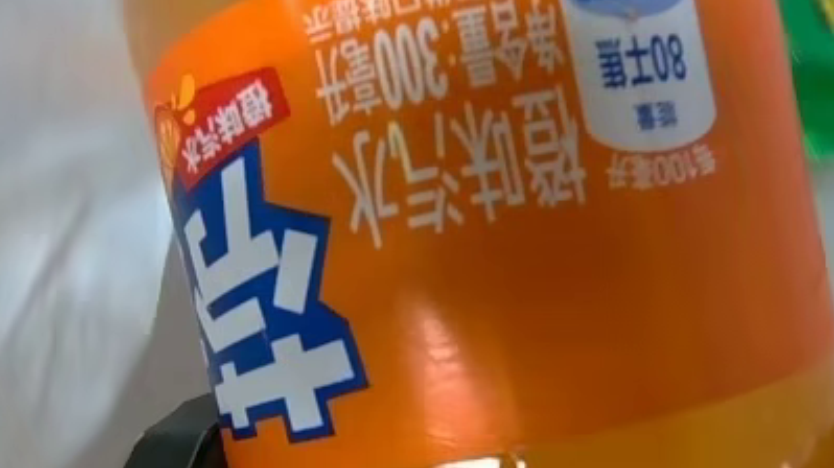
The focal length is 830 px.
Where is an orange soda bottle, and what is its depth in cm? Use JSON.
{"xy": [498, 314], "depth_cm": 6.0}
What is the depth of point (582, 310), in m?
0.060
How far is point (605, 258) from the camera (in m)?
0.060
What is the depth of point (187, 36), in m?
0.067
